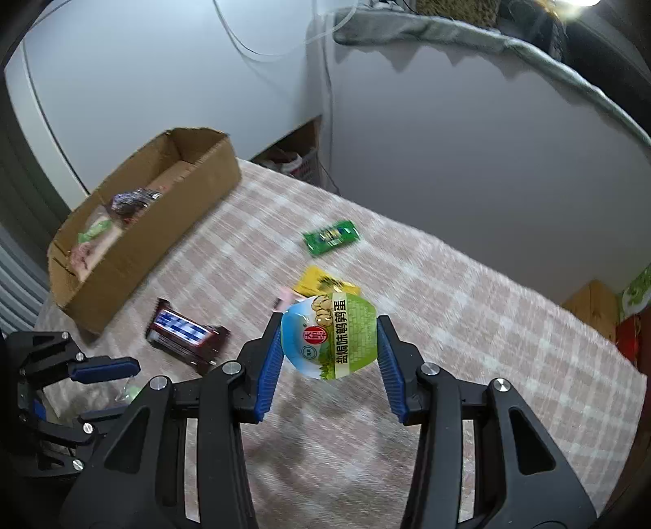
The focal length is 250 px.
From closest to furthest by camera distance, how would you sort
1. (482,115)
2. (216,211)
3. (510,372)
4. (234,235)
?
(510,372)
(234,235)
(216,211)
(482,115)

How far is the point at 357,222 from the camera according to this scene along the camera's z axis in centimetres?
22.9

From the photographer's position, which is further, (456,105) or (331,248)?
(456,105)

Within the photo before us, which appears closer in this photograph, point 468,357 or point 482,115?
point 468,357

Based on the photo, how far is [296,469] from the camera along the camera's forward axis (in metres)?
0.118

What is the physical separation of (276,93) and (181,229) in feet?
1.459

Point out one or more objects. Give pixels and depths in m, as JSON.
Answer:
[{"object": "cardboard box", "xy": [134, 244], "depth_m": 0.178}, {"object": "plaid tablecloth", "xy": [467, 325], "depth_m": 0.166}]

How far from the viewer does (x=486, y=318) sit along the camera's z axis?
0.167m

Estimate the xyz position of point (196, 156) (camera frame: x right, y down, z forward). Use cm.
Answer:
(-18.3, -14.3, 29.8)

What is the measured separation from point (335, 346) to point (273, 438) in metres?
0.094

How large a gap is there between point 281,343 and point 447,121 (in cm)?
57.8

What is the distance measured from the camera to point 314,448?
12.7 centimetres

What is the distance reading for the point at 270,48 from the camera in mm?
391

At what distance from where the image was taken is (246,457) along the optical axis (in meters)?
0.122

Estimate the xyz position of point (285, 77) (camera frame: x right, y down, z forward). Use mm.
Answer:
(-100, -428, 478)

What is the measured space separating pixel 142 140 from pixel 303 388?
0.433 m

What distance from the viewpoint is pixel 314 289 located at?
0.185 meters

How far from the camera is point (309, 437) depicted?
13.1 centimetres
